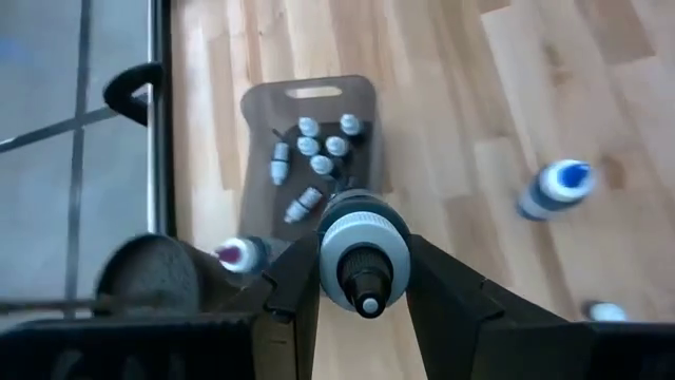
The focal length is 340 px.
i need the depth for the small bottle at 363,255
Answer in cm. Approximately 9.1 centimetres.
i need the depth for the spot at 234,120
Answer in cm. Approximately 44.1 centimetres.
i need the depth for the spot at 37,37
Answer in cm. Approximately 201.6 centimetres.
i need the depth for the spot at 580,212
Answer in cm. Approximately 30.6 centimetres.
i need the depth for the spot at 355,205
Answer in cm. Approximately 10.8 centimetres.
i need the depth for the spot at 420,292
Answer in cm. Approximately 8.6 centimetres.
